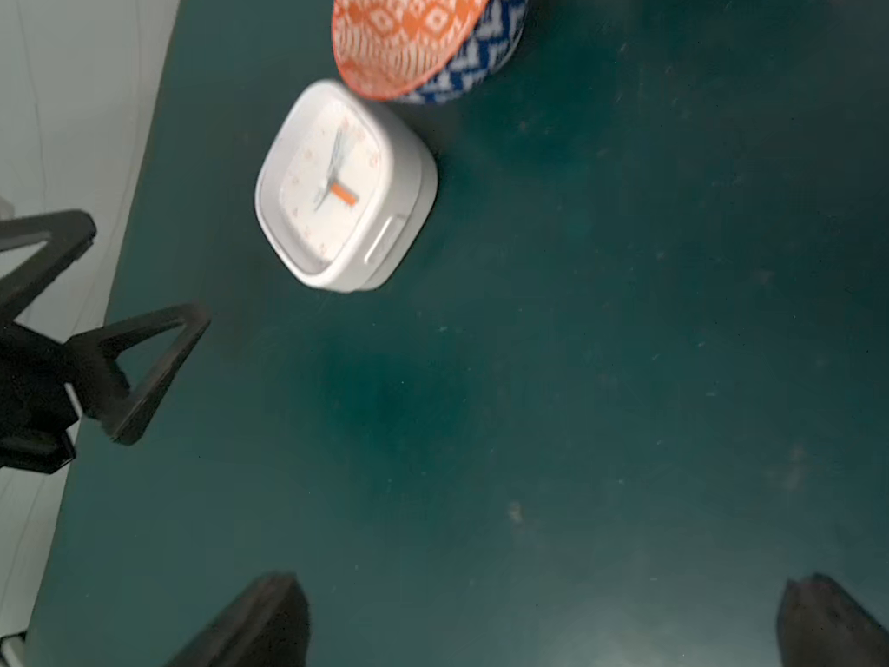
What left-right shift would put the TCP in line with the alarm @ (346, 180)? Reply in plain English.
Laterally, the alarm @ (346, 180) lies away from the gripper tips by 10.1cm to the left.

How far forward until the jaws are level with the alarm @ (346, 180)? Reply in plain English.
The approach depth from the fingertips to the alarm @ (346, 180) is about 24.4cm.

